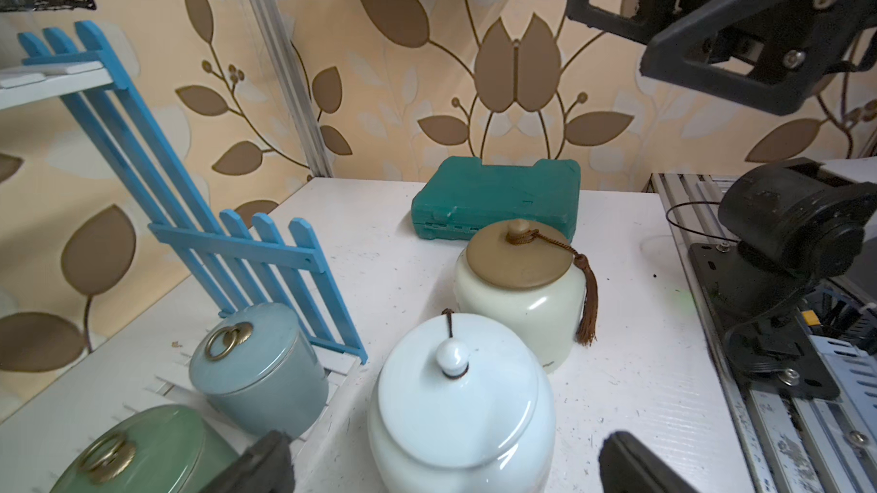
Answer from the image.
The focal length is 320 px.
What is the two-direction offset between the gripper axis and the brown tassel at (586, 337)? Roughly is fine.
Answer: Right: 14cm, down: 12cm
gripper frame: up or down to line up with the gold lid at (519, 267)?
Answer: Down
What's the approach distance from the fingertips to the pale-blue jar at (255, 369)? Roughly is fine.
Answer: 11cm
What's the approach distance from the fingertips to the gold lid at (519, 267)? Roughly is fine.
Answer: 18cm
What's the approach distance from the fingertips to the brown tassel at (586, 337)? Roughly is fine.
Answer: 20cm
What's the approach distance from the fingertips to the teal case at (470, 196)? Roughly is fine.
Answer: 42cm
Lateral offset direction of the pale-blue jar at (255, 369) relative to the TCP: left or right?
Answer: Left
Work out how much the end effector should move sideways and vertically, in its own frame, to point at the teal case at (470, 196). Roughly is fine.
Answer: Right: 3cm, down: 5cm
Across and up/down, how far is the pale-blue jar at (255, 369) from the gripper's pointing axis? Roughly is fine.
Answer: Left: 14cm, down: 8cm
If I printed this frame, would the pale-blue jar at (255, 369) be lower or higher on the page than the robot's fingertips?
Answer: Higher
